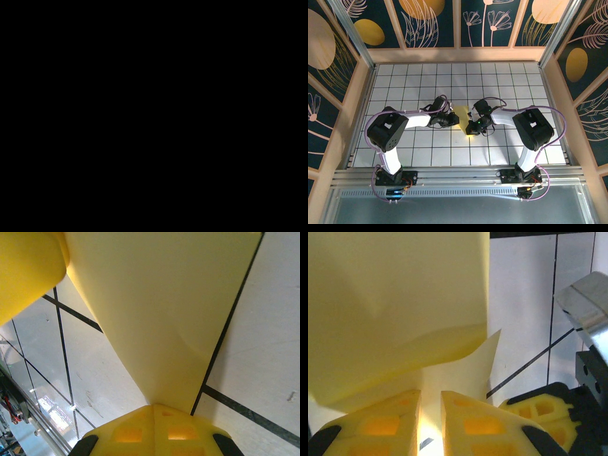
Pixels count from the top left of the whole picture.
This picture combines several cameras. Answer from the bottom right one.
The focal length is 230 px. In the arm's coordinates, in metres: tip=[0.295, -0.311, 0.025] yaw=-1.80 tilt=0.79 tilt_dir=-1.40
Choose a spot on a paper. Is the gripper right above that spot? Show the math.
Paper: pixel (375, 275)
Where the gripper would land: (408, 389)
Offset right in the picture ≈ -0.014 m
Offset up in the picture ≈ 0.050 m
Picture right, in the arm's axes = (cos(yaw), sin(yaw)) = (cos(-1.80), sin(-1.80)) = (-0.227, -0.974)
Picture up, in the arm's axes = (-sin(yaw), cos(yaw)) = (0.974, -0.227)
Move = offset right · picture right + offset up · picture up = -0.014 · (-0.227, -0.974) + 0.050 · (0.974, -0.227) = (0.052, 0.002) m
Target = tip + move = (0.295, -0.311) + (0.052, 0.002) = (0.347, -0.309) m
Length of the move = √(0.052² + 0.002²) = 0.052 m
Lined up (within 0.02 m)? 0.052 ≥ 0.02, so no
